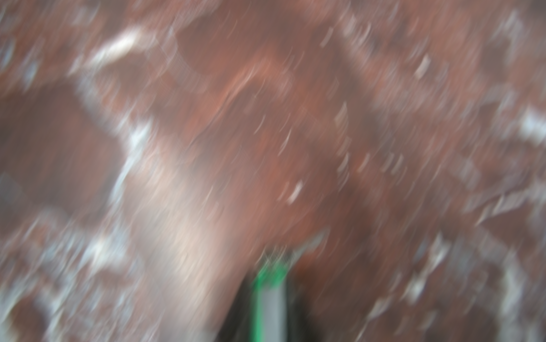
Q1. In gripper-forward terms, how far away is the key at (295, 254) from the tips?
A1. 0.6in

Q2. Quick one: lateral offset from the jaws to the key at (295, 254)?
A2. right by 0.7in

